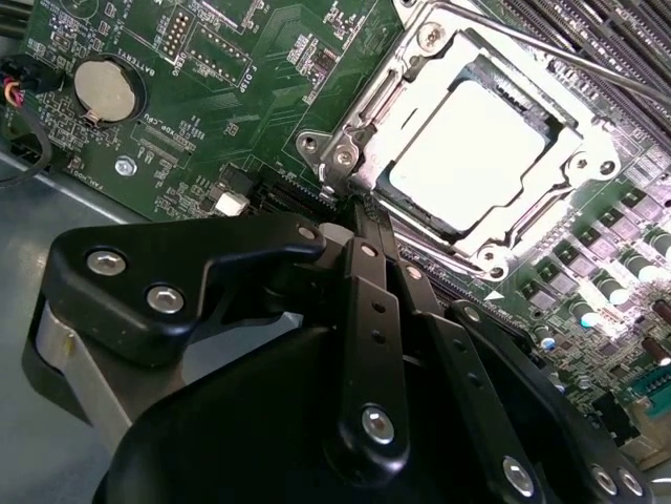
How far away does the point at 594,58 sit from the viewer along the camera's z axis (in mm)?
133

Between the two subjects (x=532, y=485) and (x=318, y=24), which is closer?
(x=532, y=485)

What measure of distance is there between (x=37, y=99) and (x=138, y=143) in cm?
3.7

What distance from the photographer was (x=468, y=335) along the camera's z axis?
4.07 inches

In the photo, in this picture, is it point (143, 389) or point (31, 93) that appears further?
point (31, 93)

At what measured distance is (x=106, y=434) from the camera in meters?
0.068

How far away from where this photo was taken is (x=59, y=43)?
137 mm

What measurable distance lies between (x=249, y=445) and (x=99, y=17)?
14.1 centimetres

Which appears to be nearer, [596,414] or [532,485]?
[532,485]

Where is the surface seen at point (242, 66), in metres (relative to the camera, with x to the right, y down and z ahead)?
(-0.031, -0.061, 0.139)

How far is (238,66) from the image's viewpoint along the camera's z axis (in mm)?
139

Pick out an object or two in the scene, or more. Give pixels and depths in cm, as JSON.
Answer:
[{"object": "motherboard", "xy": [211, 105], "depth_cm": 14.6}]

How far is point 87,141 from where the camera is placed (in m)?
0.153

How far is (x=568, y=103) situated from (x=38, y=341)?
0.164m

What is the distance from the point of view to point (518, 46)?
13.2 centimetres

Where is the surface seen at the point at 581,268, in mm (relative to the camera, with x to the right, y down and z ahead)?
(100, 8, 167)

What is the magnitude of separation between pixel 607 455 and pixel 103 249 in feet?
0.364

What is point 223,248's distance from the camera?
0.094m
